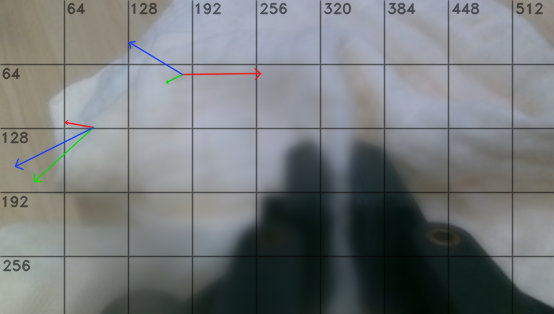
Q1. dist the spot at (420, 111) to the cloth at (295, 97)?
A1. The distance is about 0.04 meters.

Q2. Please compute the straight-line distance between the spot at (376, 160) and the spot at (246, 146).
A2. Straight line: 0.04 meters.

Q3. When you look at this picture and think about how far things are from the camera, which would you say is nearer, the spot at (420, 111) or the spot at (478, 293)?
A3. The spot at (478, 293) is in front.

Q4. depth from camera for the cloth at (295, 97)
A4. I'd estimate 0.11 meters.

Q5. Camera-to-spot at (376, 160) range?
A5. Maybe 0.09 meters.

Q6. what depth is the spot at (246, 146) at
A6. 0.11 meters.

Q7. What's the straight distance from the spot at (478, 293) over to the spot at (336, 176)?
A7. Somewhere around 0.04 meters.

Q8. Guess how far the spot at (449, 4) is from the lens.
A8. Estimated at 0.12 meters.

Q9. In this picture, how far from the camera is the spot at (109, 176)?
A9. 0.12 meters, roughly.

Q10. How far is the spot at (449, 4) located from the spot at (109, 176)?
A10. Just about 0.12 meters.

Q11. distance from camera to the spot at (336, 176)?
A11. That's 0.09 meters.

